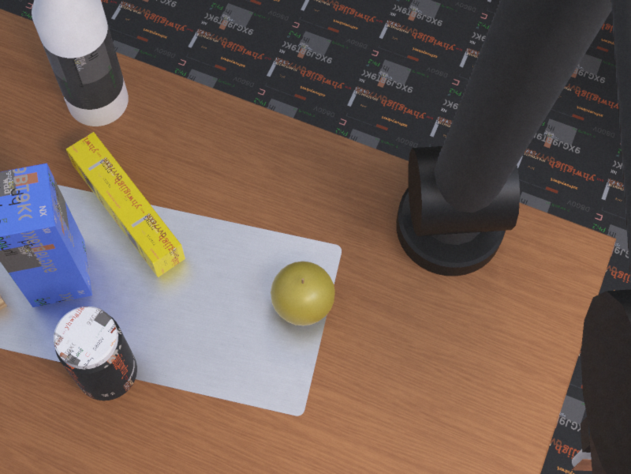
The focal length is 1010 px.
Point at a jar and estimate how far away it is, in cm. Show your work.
Pixel: (95, 353)
Edges: (67, 370), (123, 336)
Span in pixels = √((123 - 67)² + (370 - 336)²) = 66 px
Actual span ≈ 6.4 cm
Distance = focal length · actual span / span in pixels = 1010 · 6.4 / 66 = 97.9 cm
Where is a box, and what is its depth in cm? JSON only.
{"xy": [41, 238], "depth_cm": 99.7}
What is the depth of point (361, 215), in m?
1.206
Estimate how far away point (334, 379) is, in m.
1.124
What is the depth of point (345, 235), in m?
1.194
